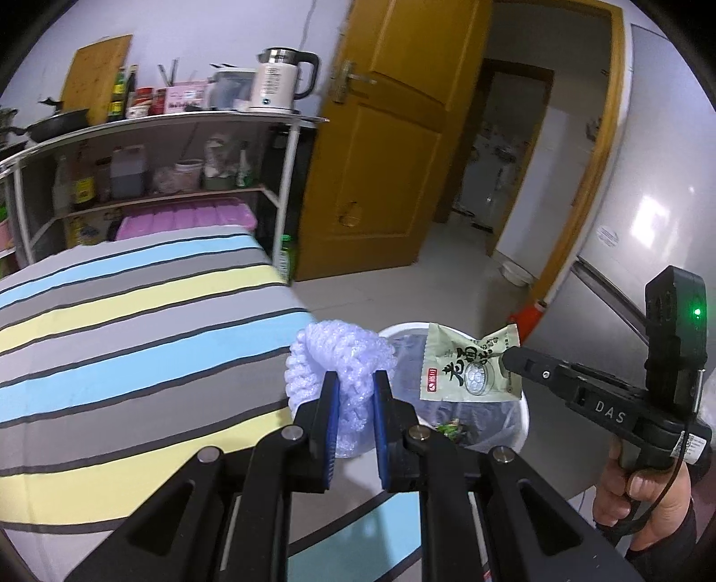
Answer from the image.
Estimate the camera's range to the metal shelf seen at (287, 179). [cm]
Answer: 85.2 cm
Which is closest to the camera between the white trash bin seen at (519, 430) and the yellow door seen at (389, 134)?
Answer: the white trash bin
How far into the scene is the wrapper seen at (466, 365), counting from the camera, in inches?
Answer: 7.5 in
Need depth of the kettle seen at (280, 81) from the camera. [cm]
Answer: 60.1 cm
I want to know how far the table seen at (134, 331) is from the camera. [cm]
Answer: 21.3 cm
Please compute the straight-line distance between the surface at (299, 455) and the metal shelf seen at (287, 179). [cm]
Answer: 94.2 cm
